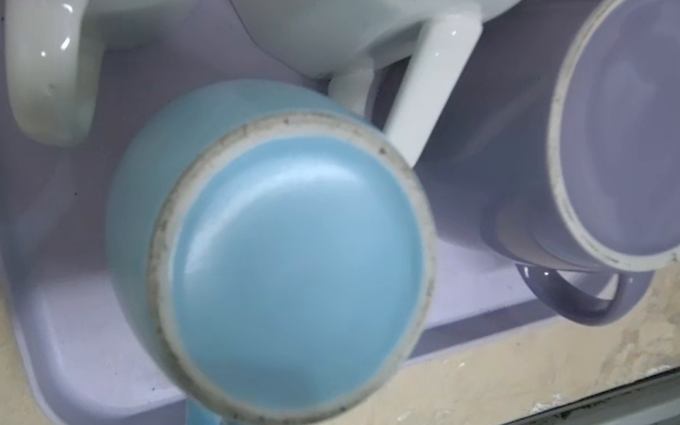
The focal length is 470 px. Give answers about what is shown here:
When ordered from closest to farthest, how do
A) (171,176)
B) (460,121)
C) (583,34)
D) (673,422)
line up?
(171,176) < (583,34) < (460,121) < (673,422)

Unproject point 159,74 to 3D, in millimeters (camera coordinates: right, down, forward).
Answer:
(-67, -47, 169)

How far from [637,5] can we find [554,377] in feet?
0.61

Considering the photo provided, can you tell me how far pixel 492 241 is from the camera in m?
0.16

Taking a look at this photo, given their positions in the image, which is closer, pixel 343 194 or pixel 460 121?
pixel 343 194

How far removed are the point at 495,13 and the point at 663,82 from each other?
5.0 cm

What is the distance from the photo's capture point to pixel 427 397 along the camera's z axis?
0.766 feet

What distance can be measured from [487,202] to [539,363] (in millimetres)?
140

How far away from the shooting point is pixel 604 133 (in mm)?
137

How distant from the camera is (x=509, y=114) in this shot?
0.14 metres

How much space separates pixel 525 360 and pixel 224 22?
20.7 cm

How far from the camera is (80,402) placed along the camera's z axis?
167mm

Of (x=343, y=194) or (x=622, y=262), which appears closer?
(x=343, y=194)

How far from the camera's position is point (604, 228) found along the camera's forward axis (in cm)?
14.0

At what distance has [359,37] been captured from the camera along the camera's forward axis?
142 millimetres

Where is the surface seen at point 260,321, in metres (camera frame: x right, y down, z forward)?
(-0.015, 0.019, 0.086)

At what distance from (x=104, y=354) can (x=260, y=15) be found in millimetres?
131

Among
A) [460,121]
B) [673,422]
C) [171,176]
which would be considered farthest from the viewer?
[673,422]

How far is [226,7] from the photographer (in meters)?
0.17

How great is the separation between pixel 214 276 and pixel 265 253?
0.39 inches

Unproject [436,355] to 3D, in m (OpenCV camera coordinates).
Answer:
(0.041, 0.060, 0.217)

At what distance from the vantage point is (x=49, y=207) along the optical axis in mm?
158
